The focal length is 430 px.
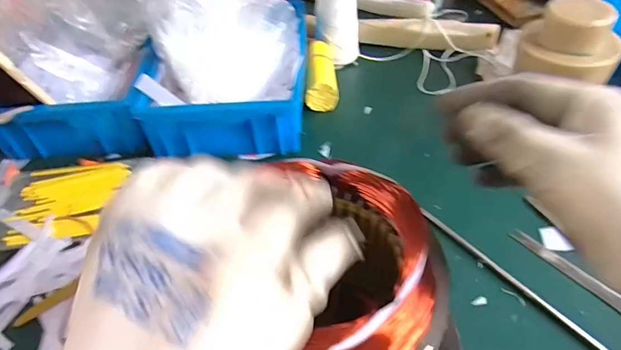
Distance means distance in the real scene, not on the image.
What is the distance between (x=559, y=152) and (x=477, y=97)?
56 millimetres

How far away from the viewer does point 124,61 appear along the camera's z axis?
612 mm

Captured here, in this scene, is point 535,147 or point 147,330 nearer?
point 147,330

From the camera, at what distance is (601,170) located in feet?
0.601

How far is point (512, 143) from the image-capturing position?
0.208 m

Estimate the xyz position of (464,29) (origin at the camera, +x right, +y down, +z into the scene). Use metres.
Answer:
(0.242, -0.228, 0.670)

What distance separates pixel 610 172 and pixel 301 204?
5.20 inches

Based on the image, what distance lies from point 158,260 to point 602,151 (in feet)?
0.623

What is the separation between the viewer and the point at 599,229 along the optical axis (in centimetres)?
18.8

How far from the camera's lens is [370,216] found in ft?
0.935

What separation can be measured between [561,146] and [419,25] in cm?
54.0

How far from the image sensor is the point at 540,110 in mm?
216

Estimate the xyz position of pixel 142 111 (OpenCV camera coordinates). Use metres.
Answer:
(-0.198, -0.075, 0.502)

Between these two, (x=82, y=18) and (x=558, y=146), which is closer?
(x=558, y=146)

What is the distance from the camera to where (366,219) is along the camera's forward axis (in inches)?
11.26

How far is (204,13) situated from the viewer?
508 millimetres

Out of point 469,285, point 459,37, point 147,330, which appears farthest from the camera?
point 459,37

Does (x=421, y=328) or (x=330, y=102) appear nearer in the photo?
(x=421, y=328)

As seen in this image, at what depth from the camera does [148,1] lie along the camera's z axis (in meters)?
0.535

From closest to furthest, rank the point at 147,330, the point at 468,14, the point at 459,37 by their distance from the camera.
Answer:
the point at 147,330 → the point at 459,37 → the point at 468,14

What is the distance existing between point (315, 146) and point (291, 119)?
0.061 metres

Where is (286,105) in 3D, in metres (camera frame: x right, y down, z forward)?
(-0.027, -0.080, 0.492)

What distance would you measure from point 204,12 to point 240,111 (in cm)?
12.6
